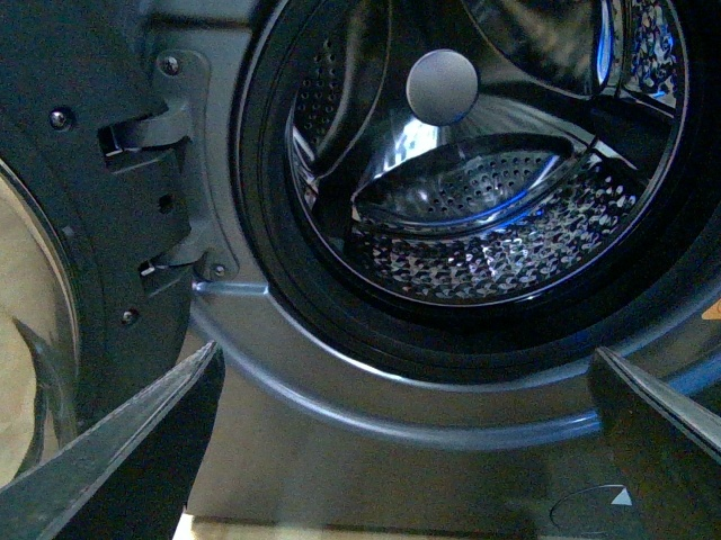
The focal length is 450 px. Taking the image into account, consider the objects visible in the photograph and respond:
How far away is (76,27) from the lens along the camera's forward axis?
7.69 inches

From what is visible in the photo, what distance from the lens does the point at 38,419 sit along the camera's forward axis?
202 millimetres

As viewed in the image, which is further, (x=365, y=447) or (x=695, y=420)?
(x=365, y=447)

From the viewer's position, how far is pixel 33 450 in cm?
20.5

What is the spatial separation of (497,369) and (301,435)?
0.199 meters

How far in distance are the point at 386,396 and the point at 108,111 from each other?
12.16 inches

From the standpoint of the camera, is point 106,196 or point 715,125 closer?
point 106,196

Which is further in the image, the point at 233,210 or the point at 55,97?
the point at 233,210

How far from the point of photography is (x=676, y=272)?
354mm

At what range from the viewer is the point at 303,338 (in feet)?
1.243

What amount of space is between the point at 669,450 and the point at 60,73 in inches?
9.74

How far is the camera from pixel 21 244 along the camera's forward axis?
200 millimetres

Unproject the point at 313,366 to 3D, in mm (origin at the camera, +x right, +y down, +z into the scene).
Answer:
(-41, 79, 396)

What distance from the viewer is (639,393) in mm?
81

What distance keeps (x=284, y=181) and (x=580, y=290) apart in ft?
0.952

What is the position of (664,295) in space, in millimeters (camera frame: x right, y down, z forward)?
(246, 15, 360)

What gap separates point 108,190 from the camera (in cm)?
22.8

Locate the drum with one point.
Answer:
(484, 225)
